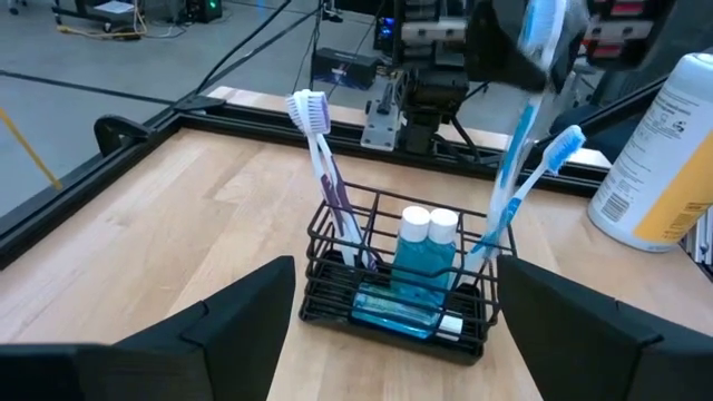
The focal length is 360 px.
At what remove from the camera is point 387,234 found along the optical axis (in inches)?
15.32

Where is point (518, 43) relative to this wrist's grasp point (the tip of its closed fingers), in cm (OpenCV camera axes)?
(8.8, -11.8, 11.1)

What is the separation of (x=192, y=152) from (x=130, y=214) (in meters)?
0.142

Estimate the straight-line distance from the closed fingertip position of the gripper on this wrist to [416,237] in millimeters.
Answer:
182

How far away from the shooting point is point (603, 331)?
0.214 feet

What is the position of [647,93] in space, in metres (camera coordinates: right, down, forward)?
(0.355, -0.137, 0.439)

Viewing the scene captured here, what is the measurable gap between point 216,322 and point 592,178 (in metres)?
0.632

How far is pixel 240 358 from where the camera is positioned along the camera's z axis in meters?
0.070

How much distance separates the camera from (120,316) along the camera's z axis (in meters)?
0.297

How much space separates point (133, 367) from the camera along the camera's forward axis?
42mm

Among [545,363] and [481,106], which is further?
[481,106]

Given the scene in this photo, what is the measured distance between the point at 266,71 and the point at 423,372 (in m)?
3.294

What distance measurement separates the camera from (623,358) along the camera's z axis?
61 millimetres

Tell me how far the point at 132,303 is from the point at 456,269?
0.897 feet

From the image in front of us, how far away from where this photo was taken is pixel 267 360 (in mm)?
85

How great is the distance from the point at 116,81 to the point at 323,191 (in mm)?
3145

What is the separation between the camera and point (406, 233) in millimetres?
291

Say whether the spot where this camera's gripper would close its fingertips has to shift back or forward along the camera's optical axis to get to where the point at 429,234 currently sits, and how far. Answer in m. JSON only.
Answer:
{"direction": "forward", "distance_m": 0.179}

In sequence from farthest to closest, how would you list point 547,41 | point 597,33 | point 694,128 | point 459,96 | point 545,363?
1. point 459,96
2. point 694,128
3. point 597,33
4. point 547,41
5. point 545,363

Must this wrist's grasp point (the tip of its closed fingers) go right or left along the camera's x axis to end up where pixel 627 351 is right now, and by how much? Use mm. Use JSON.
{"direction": "right", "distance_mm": 35}

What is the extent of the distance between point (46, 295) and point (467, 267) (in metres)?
0.358

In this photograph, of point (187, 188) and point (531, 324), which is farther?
point (187, 188)

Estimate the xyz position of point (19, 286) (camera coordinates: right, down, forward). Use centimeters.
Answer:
(-29.3, 7.1, 30.7)

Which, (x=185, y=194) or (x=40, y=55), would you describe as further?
(x=40, y=55)

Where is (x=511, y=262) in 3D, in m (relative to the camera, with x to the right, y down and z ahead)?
(0.042, 0.016, 0.098)

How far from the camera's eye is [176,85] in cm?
275.6

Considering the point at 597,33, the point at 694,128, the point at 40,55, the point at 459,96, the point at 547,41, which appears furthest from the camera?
the point at 40,55
